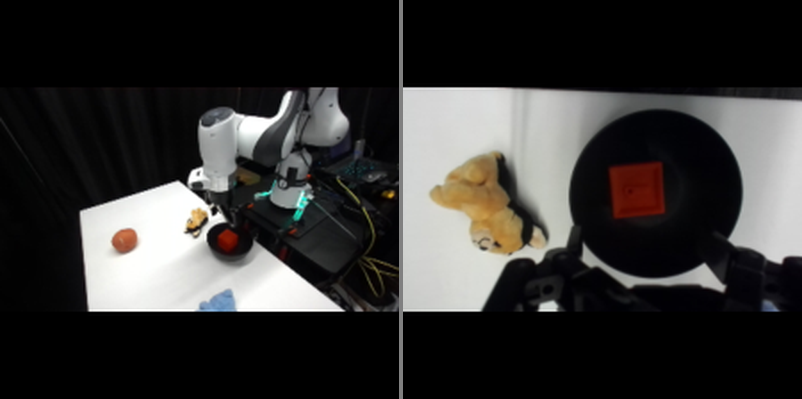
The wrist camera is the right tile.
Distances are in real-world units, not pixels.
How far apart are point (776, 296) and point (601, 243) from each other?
0.542ft

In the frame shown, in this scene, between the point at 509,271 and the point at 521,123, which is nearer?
the point at 509,271

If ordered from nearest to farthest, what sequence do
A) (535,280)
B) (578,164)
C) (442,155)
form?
(535,280) → (578,164) → (442,155)

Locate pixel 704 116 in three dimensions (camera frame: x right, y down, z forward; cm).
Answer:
(12.4, -10.5, 26.3)

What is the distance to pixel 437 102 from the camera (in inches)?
10.90

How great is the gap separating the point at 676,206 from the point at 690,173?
44mm

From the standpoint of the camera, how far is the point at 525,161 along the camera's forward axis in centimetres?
28.3

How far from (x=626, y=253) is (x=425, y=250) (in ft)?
0.949

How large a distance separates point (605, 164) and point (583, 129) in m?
0.056

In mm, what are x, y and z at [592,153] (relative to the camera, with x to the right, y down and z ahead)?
(-11, -51, 225)

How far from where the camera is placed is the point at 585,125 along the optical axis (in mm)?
272

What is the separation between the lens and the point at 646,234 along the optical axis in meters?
0.280

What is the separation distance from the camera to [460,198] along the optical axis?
0.220 metres

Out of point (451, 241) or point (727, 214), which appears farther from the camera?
point (451, 241)

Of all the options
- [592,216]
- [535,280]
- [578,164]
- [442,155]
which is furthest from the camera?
[442,155]

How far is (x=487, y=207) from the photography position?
0.780ft

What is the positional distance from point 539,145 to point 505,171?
54mm

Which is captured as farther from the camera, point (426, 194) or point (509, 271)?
point (426, 194)

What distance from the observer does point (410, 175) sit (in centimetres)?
29.4

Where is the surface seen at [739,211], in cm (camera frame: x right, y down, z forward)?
(13.9, 0.9, 22.1)

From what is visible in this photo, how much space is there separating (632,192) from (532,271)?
0.152m

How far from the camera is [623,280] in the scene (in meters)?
0.301

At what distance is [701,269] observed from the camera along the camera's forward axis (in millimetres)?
294
